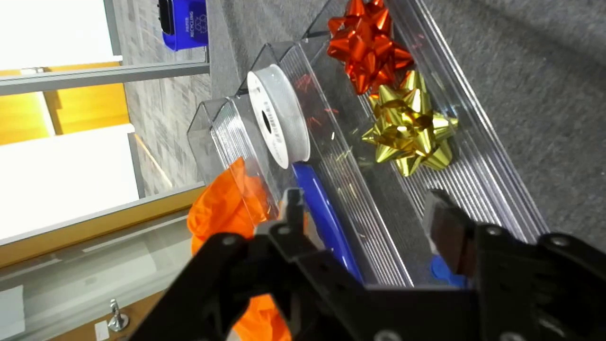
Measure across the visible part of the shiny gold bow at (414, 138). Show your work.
Real size ≈ 6.8 cm
Opposite edges: (378, 93), (440, 169)
Apparent size = sqrt((440 - 378)^2 + (169 - 93)^2) = 98 px
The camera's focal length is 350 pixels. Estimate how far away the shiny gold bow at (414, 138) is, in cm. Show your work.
Depth = focal length * real size / apparent size = 350 * 6.8 / 98 = 24.3 cm
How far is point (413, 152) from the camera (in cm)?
24.0
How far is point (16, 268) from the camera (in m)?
2.039
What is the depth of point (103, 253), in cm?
217.1
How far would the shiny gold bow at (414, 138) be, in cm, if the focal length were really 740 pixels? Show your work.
Depth = focal length * real size / apparent size = 740 * 6.8 / 98 = 51.3 cm
